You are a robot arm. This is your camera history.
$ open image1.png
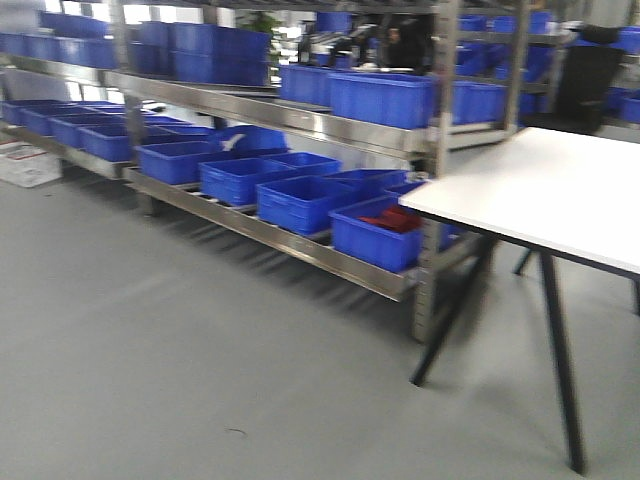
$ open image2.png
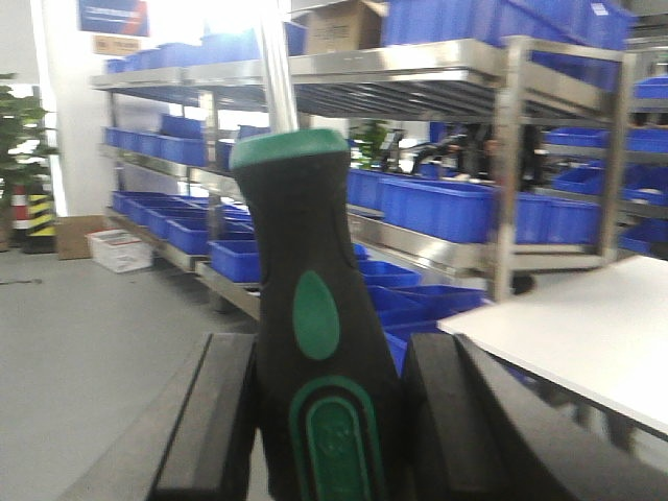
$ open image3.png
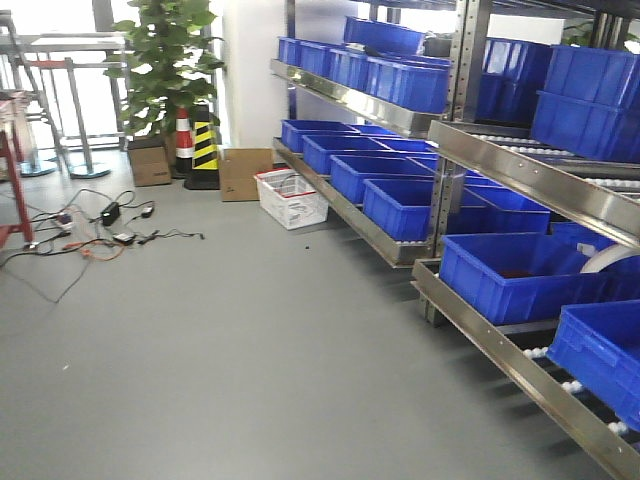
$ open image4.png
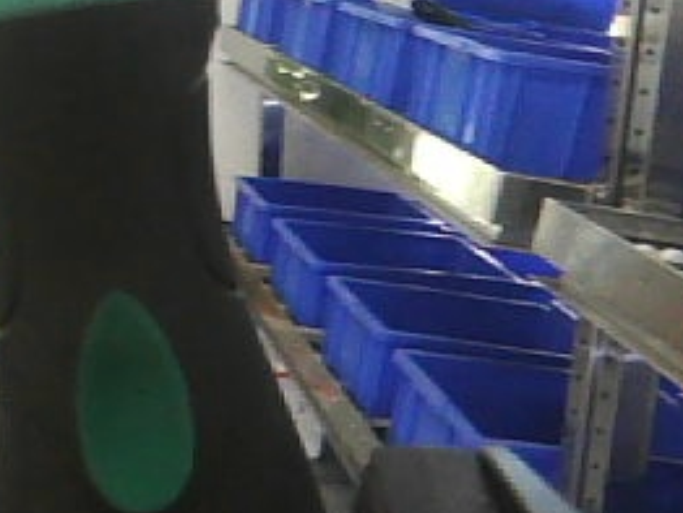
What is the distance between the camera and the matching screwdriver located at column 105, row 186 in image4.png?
0.10 meters
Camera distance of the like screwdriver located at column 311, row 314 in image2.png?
0.10 meters
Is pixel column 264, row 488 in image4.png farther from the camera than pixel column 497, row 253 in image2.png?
No
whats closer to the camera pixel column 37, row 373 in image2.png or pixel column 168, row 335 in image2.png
Pixel column 37, row 373 in image2.png
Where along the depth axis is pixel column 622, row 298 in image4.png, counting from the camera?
1.33 meters
